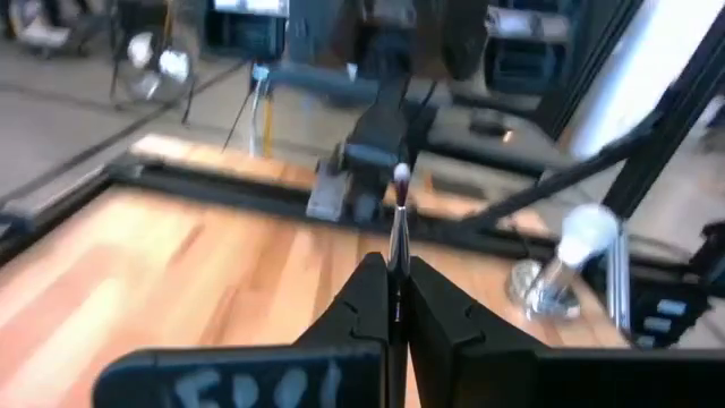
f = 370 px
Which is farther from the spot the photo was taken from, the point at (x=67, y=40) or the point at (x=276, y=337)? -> the point at (x=67, y=40)
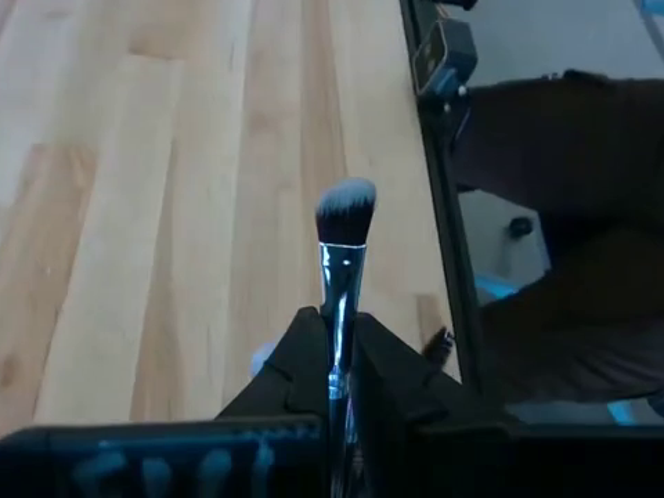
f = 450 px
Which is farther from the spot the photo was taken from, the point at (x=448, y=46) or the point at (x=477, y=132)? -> the point at (x=477, y=132)
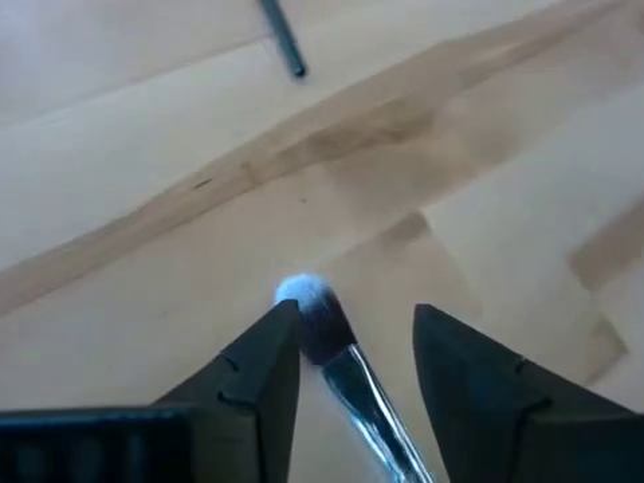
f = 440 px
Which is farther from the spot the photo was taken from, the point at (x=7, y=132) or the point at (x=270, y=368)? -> the point at (x=7, y=132)
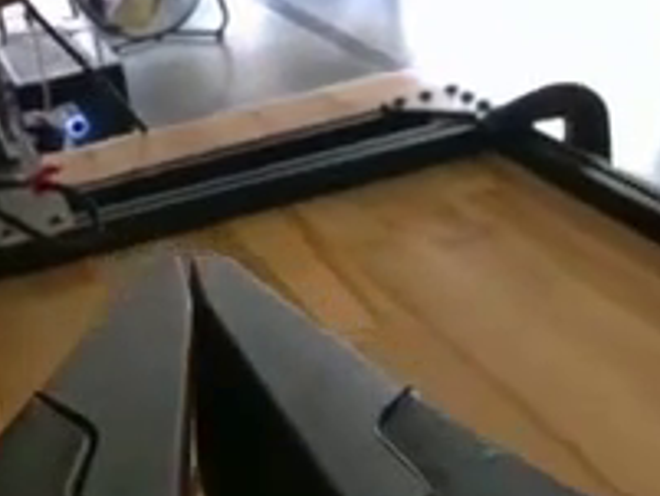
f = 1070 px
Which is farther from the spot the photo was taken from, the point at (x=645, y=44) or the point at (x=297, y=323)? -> the point at (x=645, y=44)
